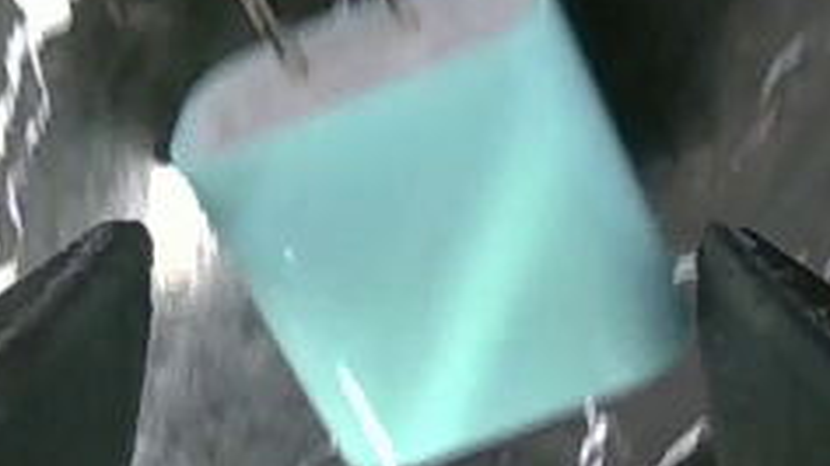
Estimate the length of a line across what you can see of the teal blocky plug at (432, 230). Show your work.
Actual size ≈ 4.9 cm
Edge pixels: (337, 12), (521, 433)
Apparent size = √((521 − 337)² + (433 − 12)²) = 459 px
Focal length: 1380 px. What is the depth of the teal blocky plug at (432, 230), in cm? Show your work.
Distance = focal length × actual size / apparent size = 1380 × 4.9 / 459 = 14.7 cm
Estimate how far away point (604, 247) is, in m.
0.140
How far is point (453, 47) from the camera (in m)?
0.134
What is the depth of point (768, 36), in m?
0.157
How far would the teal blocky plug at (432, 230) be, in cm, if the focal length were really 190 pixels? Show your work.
Distance = focal length × actual size / apparent size = 190 × 4.9 / 459 = 2.0 cm
